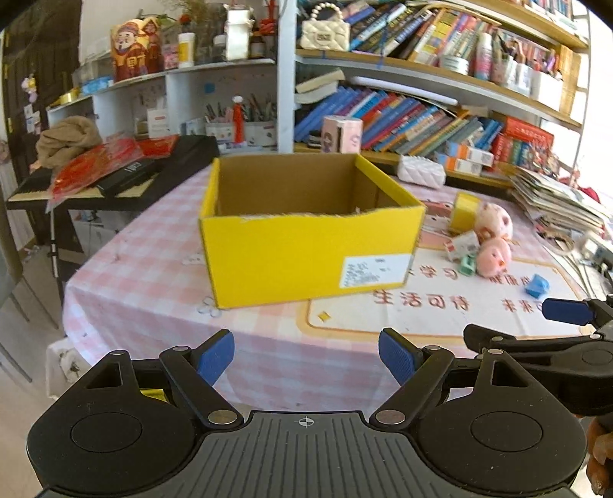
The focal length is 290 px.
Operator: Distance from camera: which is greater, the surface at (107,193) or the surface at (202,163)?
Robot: The surface at (202,163).
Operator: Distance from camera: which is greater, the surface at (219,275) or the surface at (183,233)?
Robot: The surface at (183,233).
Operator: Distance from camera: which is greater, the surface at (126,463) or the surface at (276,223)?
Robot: The surface at (276,223).
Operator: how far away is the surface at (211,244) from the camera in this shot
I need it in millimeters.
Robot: 261 mm.
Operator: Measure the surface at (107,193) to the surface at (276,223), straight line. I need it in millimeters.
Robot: 542 mm.
